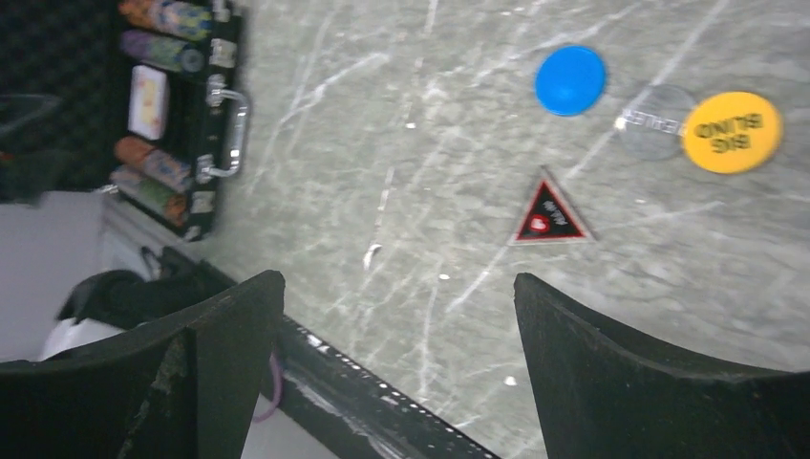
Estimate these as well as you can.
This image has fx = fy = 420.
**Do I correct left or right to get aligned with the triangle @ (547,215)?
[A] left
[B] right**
[B]

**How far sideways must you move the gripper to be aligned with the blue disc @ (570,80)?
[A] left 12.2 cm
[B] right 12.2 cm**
[B]

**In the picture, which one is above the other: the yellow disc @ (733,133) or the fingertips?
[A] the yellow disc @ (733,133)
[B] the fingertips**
[A]

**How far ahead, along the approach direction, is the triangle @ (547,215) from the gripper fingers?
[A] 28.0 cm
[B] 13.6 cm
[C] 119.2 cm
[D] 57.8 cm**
[B]

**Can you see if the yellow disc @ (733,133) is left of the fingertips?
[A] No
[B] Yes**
[A]

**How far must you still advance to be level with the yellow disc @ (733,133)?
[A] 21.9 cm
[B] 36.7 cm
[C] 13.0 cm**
[C]

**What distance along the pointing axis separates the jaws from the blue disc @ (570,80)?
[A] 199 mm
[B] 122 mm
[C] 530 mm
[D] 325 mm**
[A]

